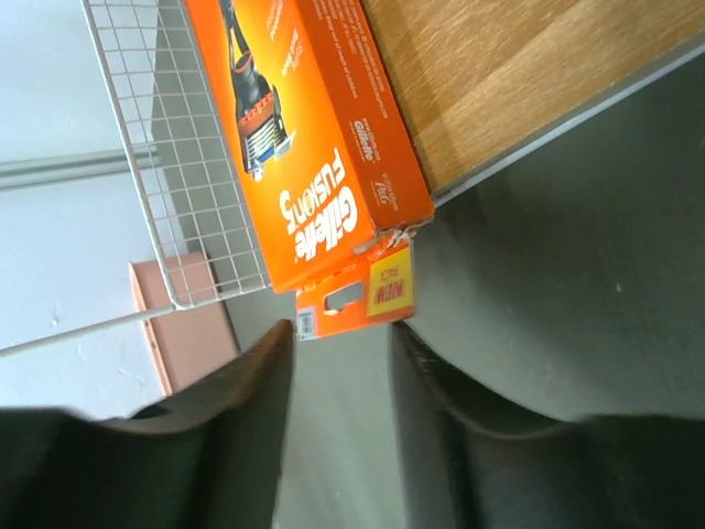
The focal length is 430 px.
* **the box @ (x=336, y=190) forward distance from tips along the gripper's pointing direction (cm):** 2.6
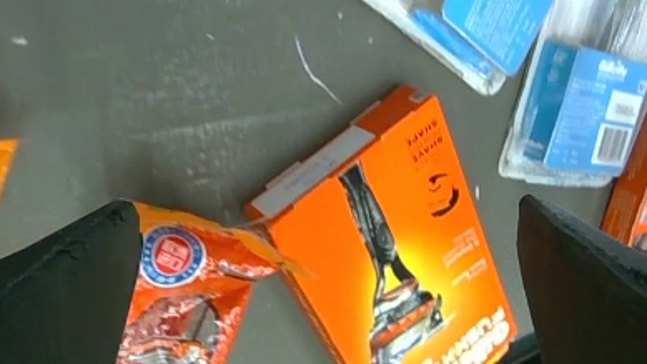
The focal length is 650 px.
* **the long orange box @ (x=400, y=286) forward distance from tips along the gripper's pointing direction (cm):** 6.6
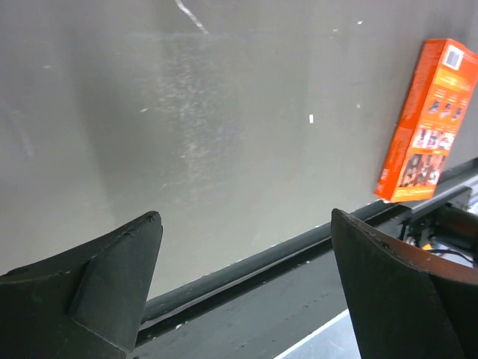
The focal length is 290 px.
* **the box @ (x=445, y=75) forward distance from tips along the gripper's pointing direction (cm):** 19.6
